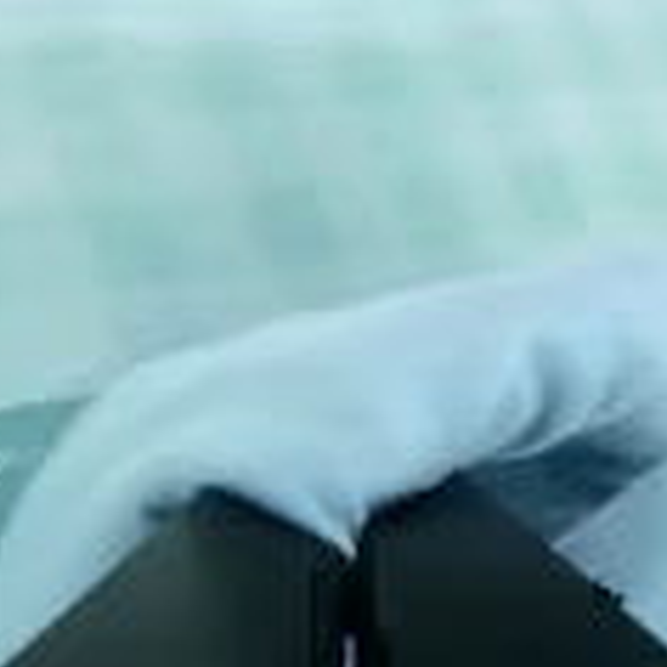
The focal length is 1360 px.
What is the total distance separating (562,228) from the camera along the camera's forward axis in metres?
0.63

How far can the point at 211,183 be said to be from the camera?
544 millimetres

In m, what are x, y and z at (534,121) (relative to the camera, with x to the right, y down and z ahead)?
(0.097, -0.103, 0.652)

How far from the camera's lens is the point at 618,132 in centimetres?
67.9

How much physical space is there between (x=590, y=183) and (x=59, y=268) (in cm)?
27.8

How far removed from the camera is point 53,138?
517 mm

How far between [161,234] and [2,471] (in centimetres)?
11.7

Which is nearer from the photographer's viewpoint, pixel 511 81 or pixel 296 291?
pixel 296 291

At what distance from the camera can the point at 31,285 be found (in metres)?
0.49

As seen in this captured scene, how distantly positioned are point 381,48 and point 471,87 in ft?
0.16

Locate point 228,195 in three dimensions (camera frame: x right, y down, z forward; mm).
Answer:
(-42, -56, 545)

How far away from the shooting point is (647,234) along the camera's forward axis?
65.8 cm

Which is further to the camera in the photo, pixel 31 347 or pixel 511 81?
pixel 511 81

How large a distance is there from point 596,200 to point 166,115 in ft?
0.72

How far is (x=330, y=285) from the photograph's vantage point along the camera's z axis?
55.2 centimetres

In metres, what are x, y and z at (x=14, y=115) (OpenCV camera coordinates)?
(-0.121, -0.082, 0.513)

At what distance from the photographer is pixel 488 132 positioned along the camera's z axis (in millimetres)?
633

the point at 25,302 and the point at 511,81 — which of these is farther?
the point at 511,81

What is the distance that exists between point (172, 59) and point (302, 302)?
0.384 ft

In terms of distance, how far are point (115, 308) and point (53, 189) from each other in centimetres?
5.2

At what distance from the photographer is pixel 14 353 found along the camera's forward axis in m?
0.47
